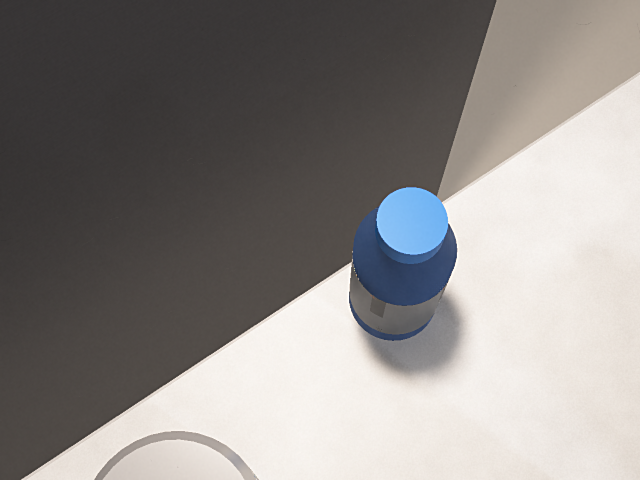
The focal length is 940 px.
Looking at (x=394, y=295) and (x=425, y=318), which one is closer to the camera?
(x=394, y=295)

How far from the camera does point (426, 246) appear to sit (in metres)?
0.390

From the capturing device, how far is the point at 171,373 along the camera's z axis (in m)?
1.102

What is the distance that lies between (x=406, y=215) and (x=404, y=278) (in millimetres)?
32

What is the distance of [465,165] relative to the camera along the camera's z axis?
4.322ft

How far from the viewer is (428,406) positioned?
49.0 cm

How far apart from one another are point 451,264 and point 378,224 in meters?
0.048

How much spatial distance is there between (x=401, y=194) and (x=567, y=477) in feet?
0.607

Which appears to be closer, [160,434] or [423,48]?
[160,434]

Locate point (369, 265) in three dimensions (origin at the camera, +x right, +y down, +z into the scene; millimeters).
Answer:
(22, 11, 418)

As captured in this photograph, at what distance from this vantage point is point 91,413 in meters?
1.040

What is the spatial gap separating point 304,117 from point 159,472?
0.398 m

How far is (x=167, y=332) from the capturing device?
37.86 inches

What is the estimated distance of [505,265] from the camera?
20.26 inches

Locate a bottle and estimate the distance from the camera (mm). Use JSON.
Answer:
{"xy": [401, 264], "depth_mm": 405}

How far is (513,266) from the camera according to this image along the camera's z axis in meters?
0.514

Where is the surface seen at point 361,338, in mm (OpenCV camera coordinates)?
(22, 53, 502)

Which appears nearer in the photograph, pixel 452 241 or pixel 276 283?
pixel 452 241
